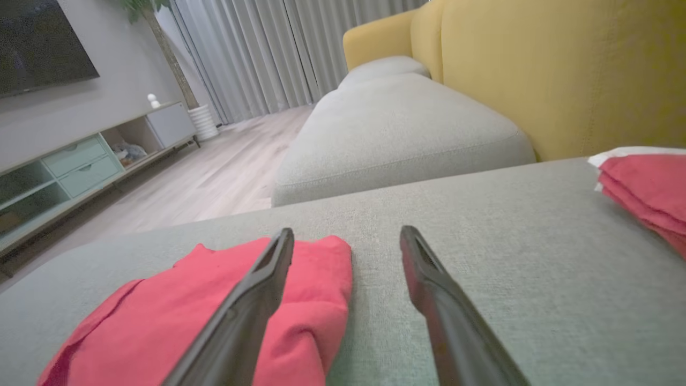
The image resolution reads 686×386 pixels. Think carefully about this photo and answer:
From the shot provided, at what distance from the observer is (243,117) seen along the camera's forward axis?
3632mm

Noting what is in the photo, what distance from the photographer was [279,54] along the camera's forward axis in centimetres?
317.4

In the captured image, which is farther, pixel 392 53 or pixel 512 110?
pixel 392 53

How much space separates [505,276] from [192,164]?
2576 millimetres

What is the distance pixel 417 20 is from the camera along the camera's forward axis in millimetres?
1781

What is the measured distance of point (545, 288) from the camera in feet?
0.561

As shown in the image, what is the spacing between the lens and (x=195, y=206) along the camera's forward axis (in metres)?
1.461

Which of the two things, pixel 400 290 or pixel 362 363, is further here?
pixel 400 290

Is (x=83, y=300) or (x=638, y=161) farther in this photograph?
(x=83, y=300)

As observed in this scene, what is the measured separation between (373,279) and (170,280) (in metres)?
0.168

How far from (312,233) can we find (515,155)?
0.432m

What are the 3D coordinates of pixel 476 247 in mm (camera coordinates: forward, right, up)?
(215, 109, -27)

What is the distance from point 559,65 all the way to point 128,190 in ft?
8.950

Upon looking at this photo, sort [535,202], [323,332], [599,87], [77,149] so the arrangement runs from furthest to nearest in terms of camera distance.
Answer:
[77,149] → [599,87] → [535,202] → [323,332]

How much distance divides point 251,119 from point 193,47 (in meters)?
1.077

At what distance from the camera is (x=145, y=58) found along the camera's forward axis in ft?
8.663

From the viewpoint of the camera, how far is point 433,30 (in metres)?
1.321

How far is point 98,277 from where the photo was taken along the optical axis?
330 millimetres

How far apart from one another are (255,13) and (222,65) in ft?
2.488

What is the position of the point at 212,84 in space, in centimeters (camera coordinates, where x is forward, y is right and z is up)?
(344.2, -173.1, 171.6)

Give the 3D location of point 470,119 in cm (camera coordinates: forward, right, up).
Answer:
(54.8, 26.4, 19.8)

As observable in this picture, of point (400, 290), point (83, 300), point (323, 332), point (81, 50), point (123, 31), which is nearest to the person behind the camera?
point (323, 332)

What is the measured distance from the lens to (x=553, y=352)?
13.9 centimetres
